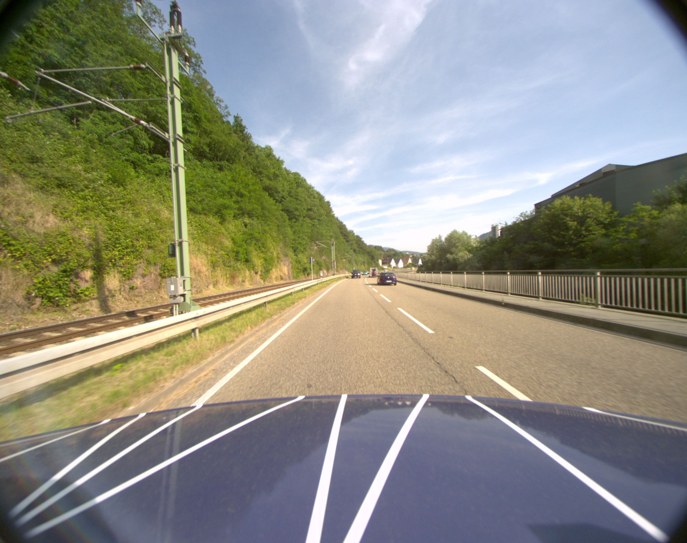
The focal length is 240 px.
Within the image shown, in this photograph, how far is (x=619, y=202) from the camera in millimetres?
35497

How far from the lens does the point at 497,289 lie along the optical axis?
12671mm

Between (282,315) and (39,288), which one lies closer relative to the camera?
(282,315)

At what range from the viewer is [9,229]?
9267 millimetres

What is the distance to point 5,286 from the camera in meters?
8.70

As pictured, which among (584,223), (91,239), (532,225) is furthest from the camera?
(532,225)

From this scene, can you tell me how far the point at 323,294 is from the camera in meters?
17.4

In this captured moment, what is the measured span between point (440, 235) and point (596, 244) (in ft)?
146

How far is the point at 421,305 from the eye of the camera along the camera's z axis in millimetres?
11407

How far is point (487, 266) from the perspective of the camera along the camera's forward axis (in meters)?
52.2

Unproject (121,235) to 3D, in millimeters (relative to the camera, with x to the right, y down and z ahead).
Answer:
(-12037, -2073, 12991)

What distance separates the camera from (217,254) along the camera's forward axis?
2251 cm

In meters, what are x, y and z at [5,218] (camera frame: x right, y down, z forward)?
(-12.96, -2.10, 9.21)

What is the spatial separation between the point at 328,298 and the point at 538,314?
9.80m

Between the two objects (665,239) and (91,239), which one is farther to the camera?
(665,239)

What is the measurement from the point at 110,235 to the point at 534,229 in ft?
165

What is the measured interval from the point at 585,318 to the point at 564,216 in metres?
39.7

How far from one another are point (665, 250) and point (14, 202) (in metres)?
45.3

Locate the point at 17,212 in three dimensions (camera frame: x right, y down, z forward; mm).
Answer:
(-13135, -2462, 9691)

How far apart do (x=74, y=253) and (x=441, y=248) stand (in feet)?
240

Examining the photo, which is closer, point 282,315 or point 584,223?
point 282,315

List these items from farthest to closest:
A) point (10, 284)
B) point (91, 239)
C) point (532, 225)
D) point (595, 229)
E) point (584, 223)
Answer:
point (532, 225) > point (584, 223) > point (595, 229) > point (91, 239) > point (10, 284)

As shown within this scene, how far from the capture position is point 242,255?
86.3 ft
